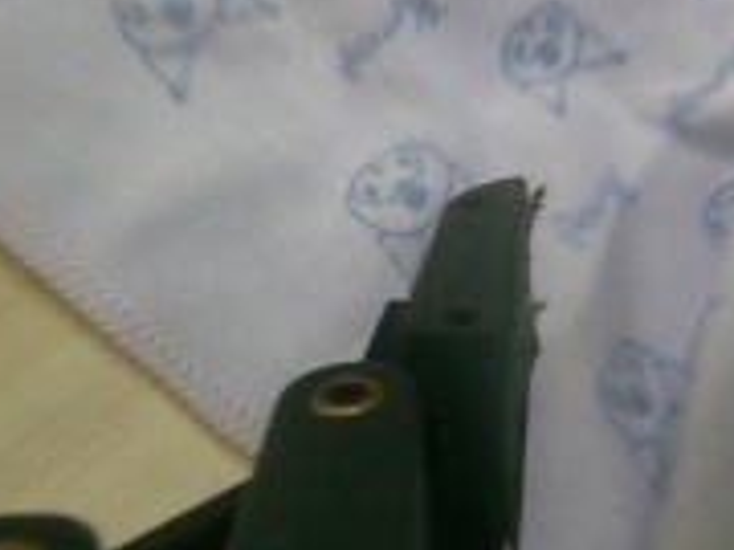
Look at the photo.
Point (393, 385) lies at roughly 2.9 inches from the camera.
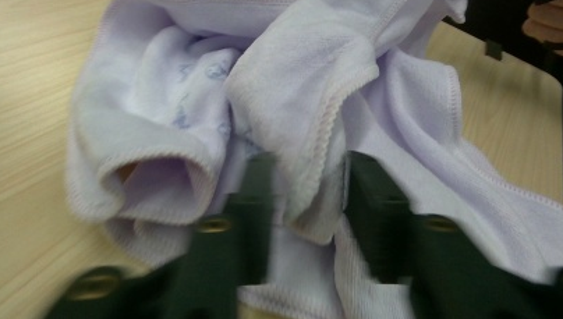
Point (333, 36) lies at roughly 5.2 inches from the camera.
